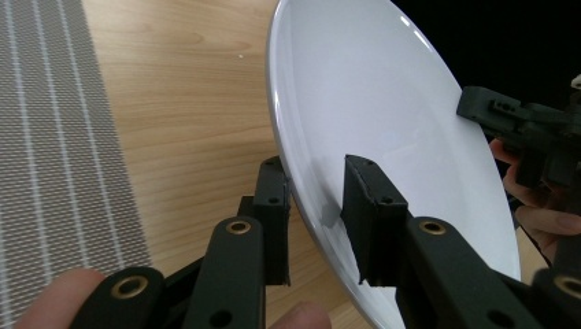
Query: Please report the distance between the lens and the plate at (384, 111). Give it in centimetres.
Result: Relative to the camera, the plate at (384, 111) sits at a depth of 19.2 cm.
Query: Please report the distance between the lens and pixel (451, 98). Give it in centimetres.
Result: Relative to the camera, pixel (451, 98) sits at a depth of 22.2 cm.
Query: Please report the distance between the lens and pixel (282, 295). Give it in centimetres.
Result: Relative to the camera, pixel (282, 295) sits at a depth of 17.2 cm.
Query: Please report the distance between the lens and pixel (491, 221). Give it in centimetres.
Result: Relative to the camera, pixel (491, 221) sits at a depth of 19.7 cm.
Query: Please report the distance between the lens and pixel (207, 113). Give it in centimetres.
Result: Relative to the camera, pixel (207, 113) sits at a depth of 21.2 cm.
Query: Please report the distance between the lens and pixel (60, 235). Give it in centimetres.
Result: Relative to the camera, pixel (60, 235) sits at a depth of 12.8 cm.
